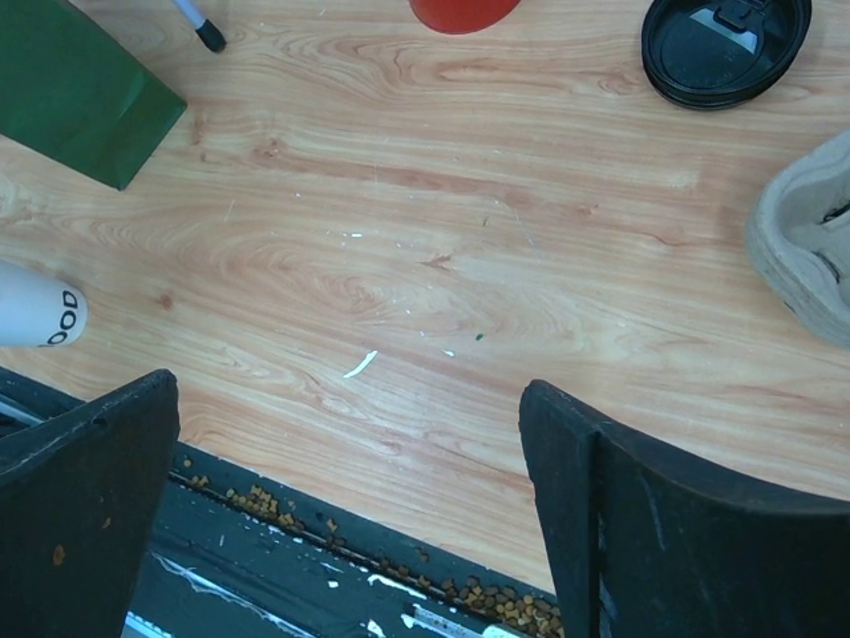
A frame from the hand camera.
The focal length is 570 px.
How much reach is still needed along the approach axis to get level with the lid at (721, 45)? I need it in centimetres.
Approx. 28.9 cm
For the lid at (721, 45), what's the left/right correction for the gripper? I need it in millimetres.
Right: 234 mm
